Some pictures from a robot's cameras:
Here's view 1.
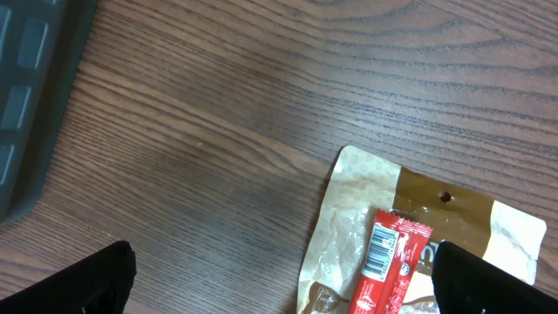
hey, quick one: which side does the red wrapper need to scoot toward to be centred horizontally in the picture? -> Left
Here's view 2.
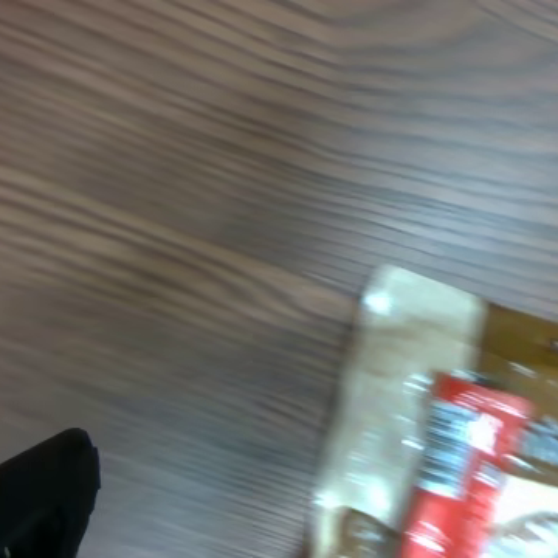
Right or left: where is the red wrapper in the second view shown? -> Right
